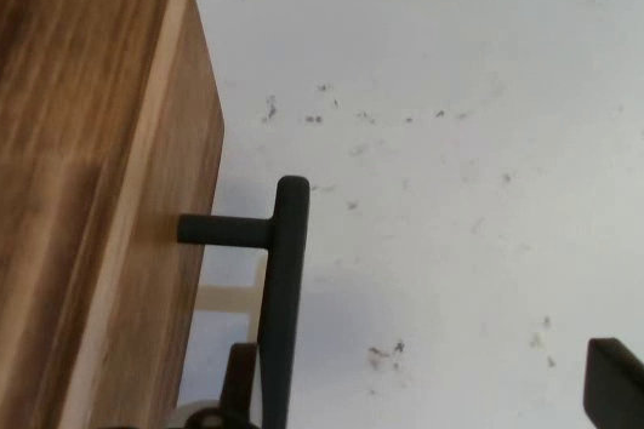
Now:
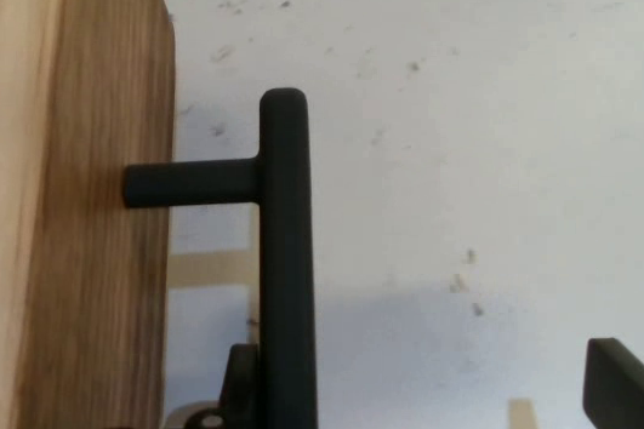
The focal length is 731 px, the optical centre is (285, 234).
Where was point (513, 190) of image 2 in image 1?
[582, 276]
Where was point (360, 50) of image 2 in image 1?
[467, 159]
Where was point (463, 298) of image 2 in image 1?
[540, 352]
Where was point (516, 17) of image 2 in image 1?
[589, 148]
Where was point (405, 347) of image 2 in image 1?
[494, 383]
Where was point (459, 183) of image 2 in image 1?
[540, 266]
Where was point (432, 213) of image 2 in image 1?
[518, 286]
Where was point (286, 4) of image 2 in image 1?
[410, 119]
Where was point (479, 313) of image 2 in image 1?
[552, 364]
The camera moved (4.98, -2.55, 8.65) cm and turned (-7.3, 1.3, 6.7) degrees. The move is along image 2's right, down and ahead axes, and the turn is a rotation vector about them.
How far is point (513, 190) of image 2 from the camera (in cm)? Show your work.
Match in image 1: (582, 276)
Lens distortion: small
Without the rotation = (582, 276) rotated by (7.3, -1.3, -6.7) degrees = (561, 149)
Parallax in x = 561 - 513 = 48 px
Pixels from centre = 561 - 285 = 276 px
Depth = (focal length * move right - pixels from centre * move ahead) / parallax = (731 * 4.98 - 276 * 8.65) / 48 = (3640.38 - 2387.4) / 48 = 1252.98 / 48 = 26.1 cm
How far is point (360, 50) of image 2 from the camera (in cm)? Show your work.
Match in image 1: (467, 159)
Lens distortion: small
Without the rotation = (467, 159) rotated by (7.3, -1.3, -6.7) degrees = (438, 44)
Parallax in x = 438 - 360 = 78 px
Pixels from centre = 438 - 285 = 153 px
Depth = (focal length * move right - pixels from centre * move ahead) / parallax = (731 * 4.98 - 153 * 8.65) / 78 = (3640.38 - 1323.45) / 78 = 2316.93 / 78 = 29.7 cm
